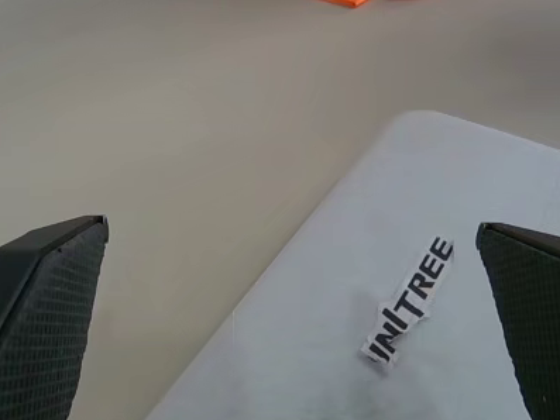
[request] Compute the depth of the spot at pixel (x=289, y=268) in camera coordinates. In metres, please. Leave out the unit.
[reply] 0.156
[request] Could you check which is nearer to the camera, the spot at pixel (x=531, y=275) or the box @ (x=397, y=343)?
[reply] spot at pixel (x=531, y=275)
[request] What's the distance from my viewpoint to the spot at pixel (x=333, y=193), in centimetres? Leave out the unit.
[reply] 18.2
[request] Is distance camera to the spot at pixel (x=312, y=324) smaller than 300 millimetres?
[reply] Yes
